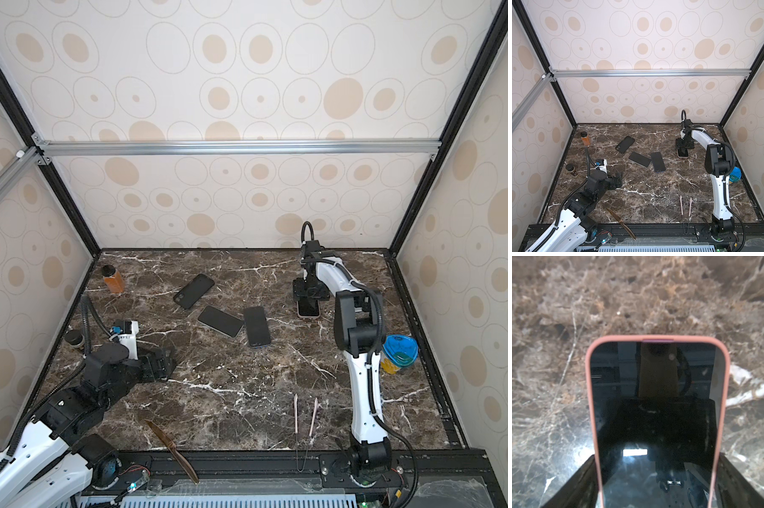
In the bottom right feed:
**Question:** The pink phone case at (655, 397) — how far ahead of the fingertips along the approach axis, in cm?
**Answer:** 0.7 centimetres

